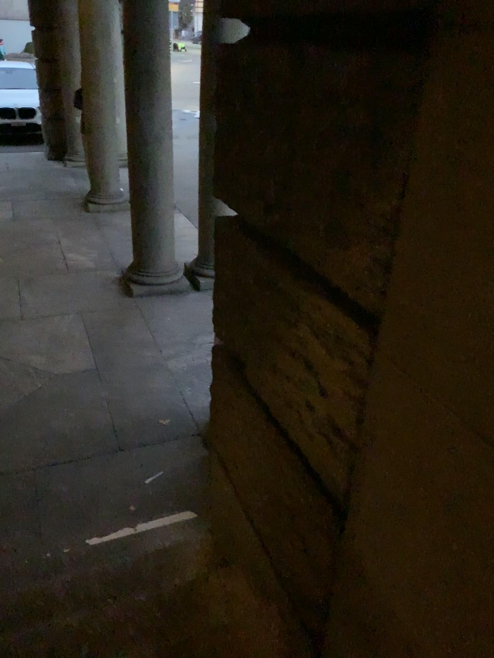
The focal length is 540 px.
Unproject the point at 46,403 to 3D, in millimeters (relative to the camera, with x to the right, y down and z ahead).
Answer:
(-1349, 553, 3682)

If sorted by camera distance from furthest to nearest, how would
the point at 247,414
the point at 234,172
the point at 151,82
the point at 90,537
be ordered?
the point at 151,82
the point at 90,537
the point at 247,414
the point at 234,172

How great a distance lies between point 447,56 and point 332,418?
2.57ft

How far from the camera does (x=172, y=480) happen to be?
3.05m

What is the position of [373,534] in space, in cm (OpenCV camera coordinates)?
(25, 42, 107)

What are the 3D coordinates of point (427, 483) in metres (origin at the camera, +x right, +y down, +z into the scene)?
(0.30, 0.26, 0.89)

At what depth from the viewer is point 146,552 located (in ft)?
7.68

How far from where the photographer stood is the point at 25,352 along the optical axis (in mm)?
4258

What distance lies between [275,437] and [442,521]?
756 mm

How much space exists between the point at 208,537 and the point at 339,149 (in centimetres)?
181

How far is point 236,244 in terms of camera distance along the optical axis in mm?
1703

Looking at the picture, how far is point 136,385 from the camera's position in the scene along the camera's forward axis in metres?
3.92

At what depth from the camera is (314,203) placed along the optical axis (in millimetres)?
1197

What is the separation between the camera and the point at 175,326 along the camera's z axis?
4723mm

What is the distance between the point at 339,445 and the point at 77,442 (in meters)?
2.51

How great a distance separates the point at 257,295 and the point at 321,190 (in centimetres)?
50

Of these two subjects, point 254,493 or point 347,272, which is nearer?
point 347,272

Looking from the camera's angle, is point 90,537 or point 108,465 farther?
point 108,465

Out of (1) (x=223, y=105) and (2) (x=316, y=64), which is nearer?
(2) (x=316, y=64)

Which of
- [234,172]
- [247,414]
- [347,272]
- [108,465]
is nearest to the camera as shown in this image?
[347,272]

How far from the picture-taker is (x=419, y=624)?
3.15 feet

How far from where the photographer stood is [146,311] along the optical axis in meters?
4.97

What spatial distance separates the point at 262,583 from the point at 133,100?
13.7 feet
